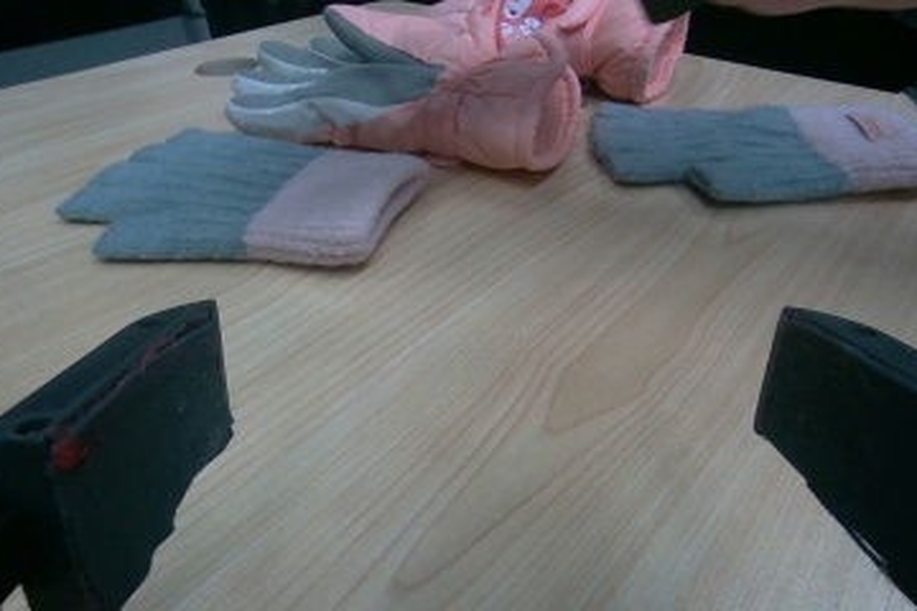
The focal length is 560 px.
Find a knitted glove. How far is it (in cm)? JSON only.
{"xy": [212, 197], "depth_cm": 24.5}
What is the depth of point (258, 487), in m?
0.14
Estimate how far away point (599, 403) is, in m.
0.16
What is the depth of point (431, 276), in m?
0.21
